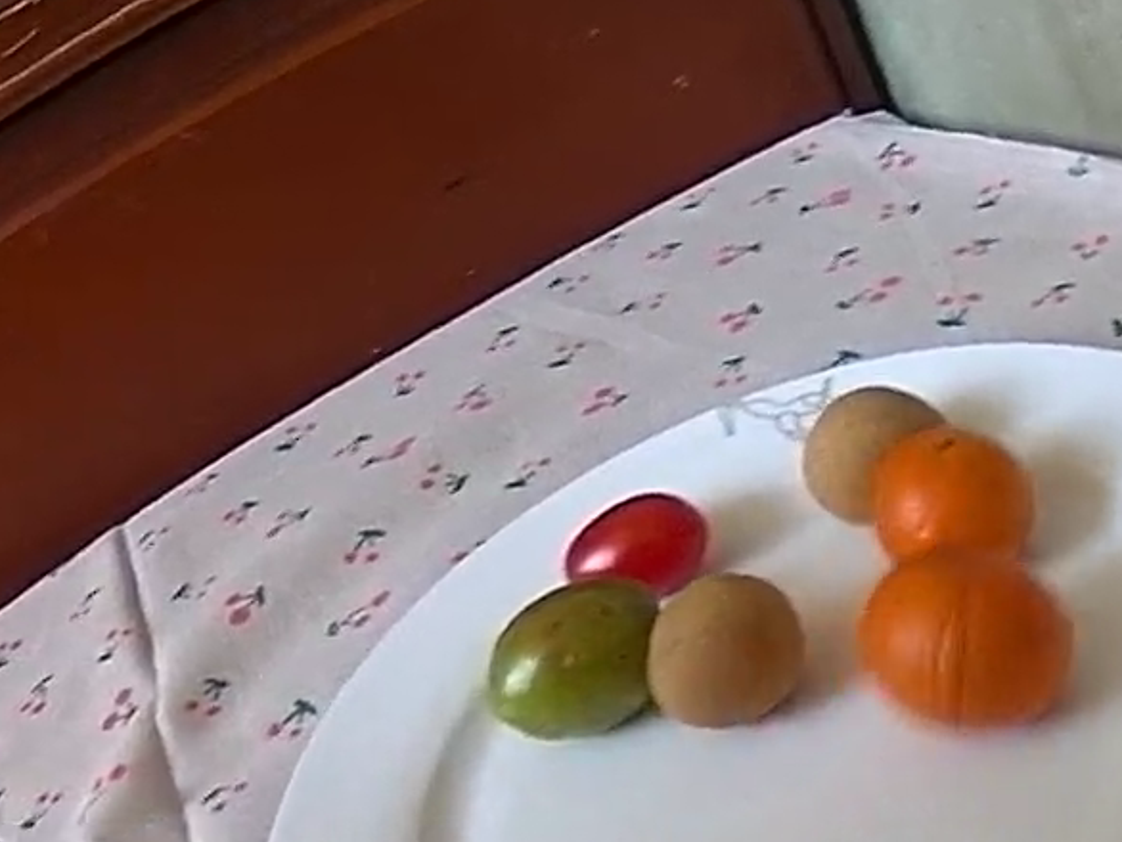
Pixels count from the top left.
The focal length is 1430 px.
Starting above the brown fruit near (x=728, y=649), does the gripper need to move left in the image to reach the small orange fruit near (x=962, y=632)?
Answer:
No
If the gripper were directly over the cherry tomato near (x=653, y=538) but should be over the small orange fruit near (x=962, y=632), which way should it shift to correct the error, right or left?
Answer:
Right
